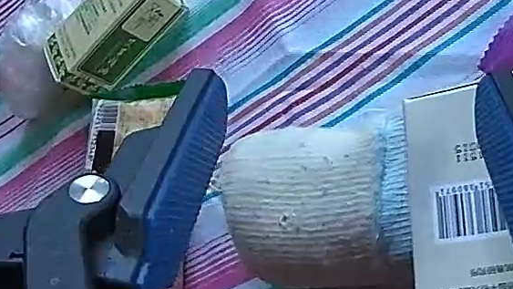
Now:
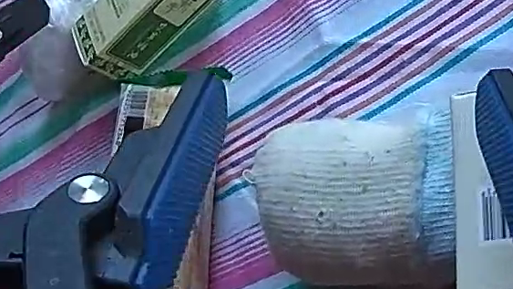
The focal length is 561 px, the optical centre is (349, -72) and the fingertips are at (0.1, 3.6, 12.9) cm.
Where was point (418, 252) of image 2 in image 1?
[379, 252]
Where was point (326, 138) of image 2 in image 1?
[287, 145]
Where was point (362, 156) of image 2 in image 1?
[321, 161]
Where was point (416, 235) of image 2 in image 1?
[376, 236]
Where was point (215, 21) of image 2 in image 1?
[182, 35]
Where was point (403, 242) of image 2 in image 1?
[364, 244]
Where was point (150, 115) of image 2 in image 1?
[121, 128]
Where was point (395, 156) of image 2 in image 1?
[353, 160]
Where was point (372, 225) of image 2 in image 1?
[333, 228]
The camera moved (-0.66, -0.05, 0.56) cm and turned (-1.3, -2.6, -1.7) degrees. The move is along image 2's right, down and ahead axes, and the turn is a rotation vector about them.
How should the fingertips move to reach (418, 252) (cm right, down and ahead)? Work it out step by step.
Match in image 1: (379, 252)
Lens distortion: too large to triangulate
Depth by eye ≈ 13.1 cm
Right of the camera ≈ 1.8 cm
Down from the camera ≈ 8.6 cm
Offset = (right, down, depth) - fingertips = (1.8, 8.6, 13.1) - (0.1, 3.6, 12.9) = (1.7, 5.0, 0.2) cm
Between the fingers? no
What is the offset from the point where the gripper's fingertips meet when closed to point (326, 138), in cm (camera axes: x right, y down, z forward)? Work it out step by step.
Match in image 1: (287, 145)
Lens distortion: too large to triangulate
Depth by eye ≈ 16.2 cm
Right of the camera ≈ -0.7 cm
Down from the camera ≈ 6.3 cm
Offset = (right, down, depth) - fingertips = (-0.7, 6.3, 16.2) - (0.1, 3.6, 12.9) = (-0.8, 2.7, 3.3) cm
Between the fingers? no
